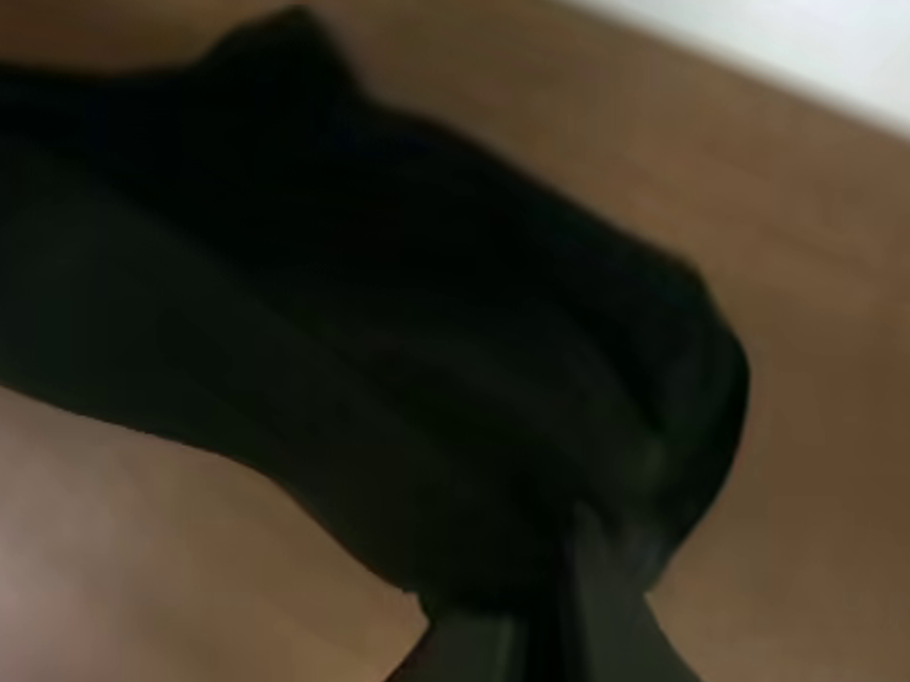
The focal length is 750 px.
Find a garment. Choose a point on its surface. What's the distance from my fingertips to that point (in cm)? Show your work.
Where the fingertips would meet: pixel (541, 542), depth ≈ 9.5 cm
Garment: pixel (214, 251), depth ≈ 45.3 cm
Forward = object depth - fingertip depth = 45.3 - 9.5 = 35.8 cm
Right of the fingertips ≈ -19.9 cm
Down from the fingertips ≈ -4.5 cm
Distance = √(forward² + right² + down²) = √(35.8² + (-19.9)² + (-4.5)²) = 41.2 cm
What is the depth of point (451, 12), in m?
0.53
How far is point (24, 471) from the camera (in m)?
0.41
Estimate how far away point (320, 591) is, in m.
0.39
